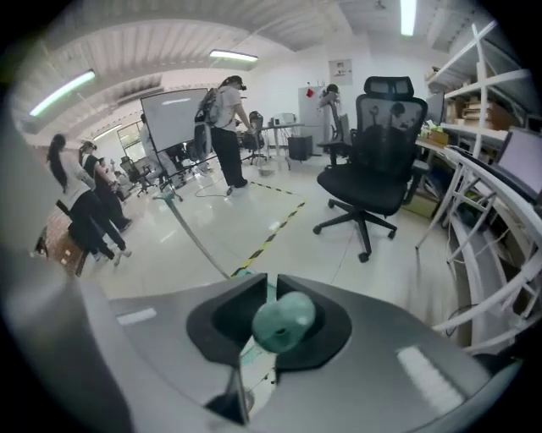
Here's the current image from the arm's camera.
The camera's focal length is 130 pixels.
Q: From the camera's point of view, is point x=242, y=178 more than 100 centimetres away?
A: Yes.
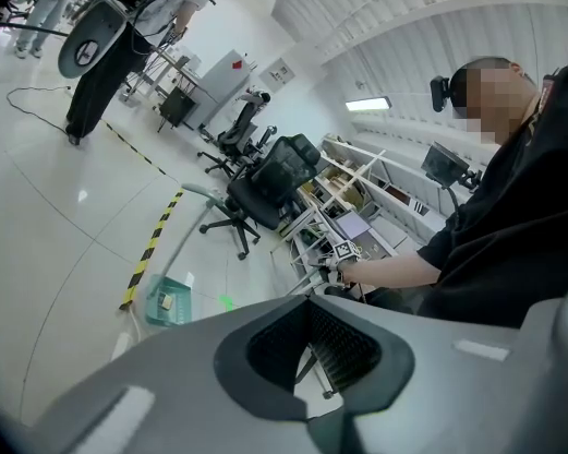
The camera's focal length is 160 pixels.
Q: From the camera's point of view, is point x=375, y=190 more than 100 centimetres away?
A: Yes.
